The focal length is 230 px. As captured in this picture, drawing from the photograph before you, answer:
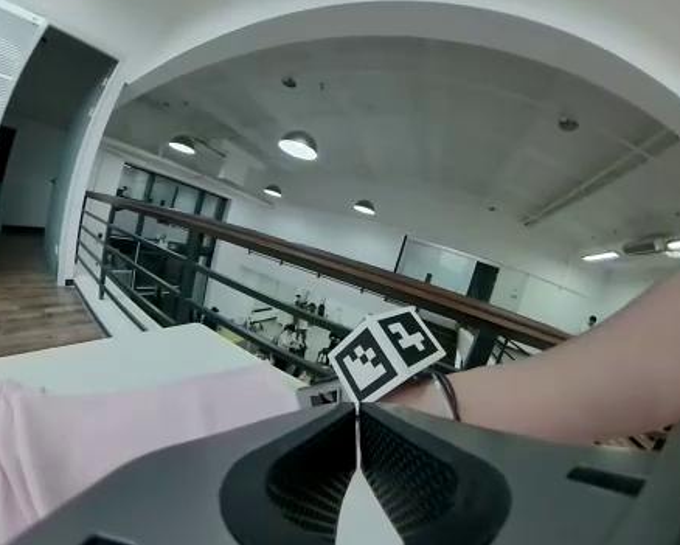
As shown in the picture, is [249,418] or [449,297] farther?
[449,297]

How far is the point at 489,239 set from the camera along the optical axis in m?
5.52

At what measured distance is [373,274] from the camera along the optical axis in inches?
29.15

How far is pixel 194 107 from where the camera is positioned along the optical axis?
4044 mm

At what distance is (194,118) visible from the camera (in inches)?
168.15

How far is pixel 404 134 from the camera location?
3.66 m

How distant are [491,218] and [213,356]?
679.3cm

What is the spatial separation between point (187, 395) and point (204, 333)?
0.22m

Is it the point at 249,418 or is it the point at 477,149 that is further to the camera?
the point at 477,149

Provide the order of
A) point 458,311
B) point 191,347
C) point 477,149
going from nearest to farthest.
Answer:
point 191,347
point 458,311
point 477,149

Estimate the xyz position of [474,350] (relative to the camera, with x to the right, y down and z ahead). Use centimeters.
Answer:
(41.6, 23.7, 62.5)

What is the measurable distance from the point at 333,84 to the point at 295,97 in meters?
0.81

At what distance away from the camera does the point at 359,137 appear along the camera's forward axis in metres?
4.16

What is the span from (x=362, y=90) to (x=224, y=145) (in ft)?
10.70

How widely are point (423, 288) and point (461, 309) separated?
0.451ft

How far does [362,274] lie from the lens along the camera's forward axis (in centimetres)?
74.9

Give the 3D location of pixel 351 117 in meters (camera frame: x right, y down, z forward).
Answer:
(0.167, -2.647, 3.588)

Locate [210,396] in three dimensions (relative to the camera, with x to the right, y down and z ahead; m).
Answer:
(-0.189, 0.175, 0.284)

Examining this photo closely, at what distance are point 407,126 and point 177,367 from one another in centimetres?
423.1

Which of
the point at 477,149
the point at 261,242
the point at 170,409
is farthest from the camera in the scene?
the point at 477,149

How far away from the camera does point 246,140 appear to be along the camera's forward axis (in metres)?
5.37

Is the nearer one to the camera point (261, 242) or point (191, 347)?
point (191, 347)

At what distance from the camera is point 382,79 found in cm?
253.2
